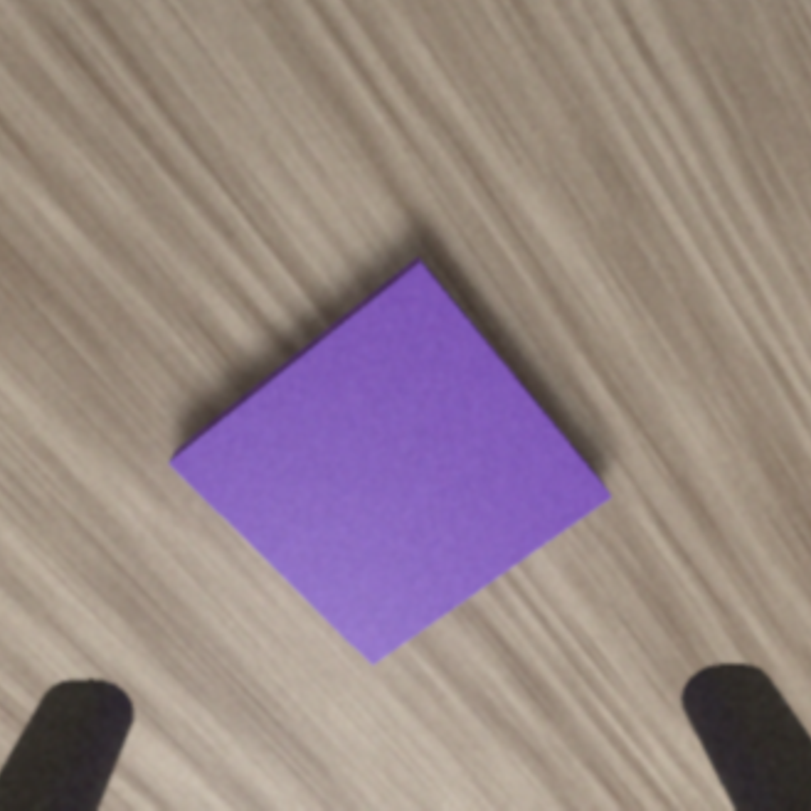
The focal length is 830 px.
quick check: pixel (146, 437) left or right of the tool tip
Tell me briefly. Pixel (146, 437) lies to the gripper's left.
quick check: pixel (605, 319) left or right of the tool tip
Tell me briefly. Pixel (605, 319) lies to the gripper's right.
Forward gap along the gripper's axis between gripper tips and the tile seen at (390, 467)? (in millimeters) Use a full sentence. Looking down the gripper's axis, the fingertips are behind the tile seen at (390, 467) by 64 millimeters.
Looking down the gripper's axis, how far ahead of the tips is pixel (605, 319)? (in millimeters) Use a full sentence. Along the gripper's pointing direction, pixel (605, 319) lies ahead of the fingertips by 70 millimeters.
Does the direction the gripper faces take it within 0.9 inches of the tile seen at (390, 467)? yes
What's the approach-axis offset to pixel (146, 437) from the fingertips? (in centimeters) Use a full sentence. The forward offset of pixel (146, 437) from the gripper's fingertips along the gripper's axis is 6.9 centimeters.
